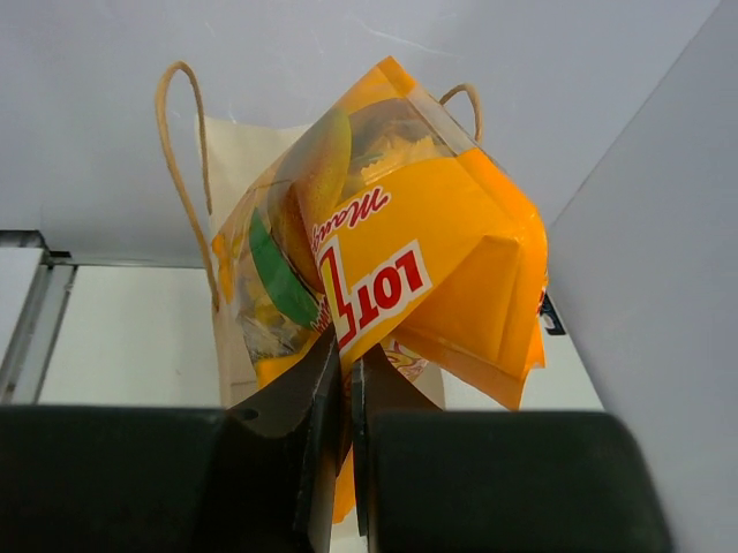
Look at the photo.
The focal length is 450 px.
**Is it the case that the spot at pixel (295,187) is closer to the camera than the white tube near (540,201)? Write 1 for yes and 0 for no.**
no white tube visible

**Find the orange packet and give the pixel.**
(462,243)

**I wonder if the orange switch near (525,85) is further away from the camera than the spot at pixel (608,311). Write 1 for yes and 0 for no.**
orange switch not found

